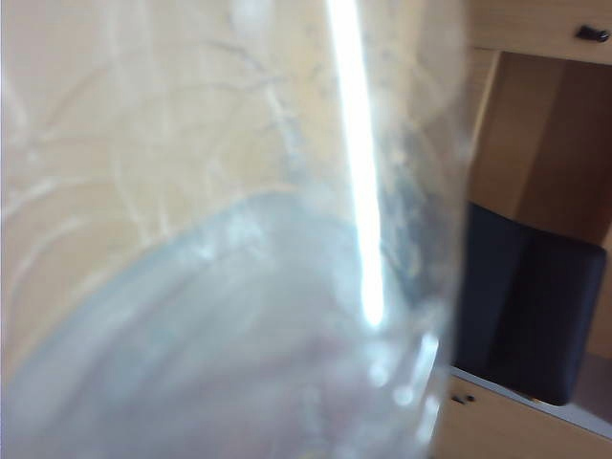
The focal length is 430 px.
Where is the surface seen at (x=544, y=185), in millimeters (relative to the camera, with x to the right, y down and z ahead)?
(751, -139, 1408)

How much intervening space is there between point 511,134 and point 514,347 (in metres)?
0.72

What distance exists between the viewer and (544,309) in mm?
948

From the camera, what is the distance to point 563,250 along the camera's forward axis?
940 millimetres

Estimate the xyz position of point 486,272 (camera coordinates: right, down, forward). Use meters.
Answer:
(0.408, 0.103, 1.019)

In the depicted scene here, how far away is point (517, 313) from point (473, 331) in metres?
0.11

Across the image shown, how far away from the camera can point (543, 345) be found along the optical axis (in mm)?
943

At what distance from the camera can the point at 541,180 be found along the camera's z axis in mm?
1406

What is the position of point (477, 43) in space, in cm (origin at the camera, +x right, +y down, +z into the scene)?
(42.0, -46.7, 110.6)

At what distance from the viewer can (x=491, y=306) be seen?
1012 mm

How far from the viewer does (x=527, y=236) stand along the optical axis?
3.279 ft

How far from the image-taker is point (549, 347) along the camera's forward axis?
0.94m

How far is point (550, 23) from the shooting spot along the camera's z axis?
3.383 feet

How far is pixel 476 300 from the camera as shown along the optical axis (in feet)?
3.36

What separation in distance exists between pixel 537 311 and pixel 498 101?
0.71 meters
